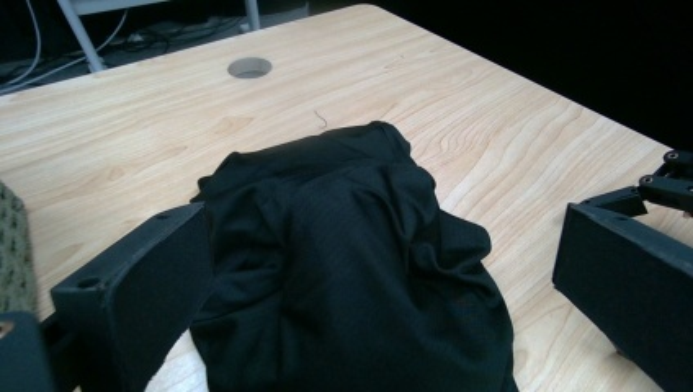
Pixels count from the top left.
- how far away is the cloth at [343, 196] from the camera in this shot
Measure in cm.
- Its depth is about 17.9 cm.
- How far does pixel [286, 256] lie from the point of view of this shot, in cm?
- Pixel [286, 256] sits about 17.7 cm away.
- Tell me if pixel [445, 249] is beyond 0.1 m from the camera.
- Yes.
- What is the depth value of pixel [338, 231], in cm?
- 16.9 cm from the camera.
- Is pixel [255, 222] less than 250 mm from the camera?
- Yes.
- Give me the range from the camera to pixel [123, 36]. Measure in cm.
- 167.2 cm from the camera.
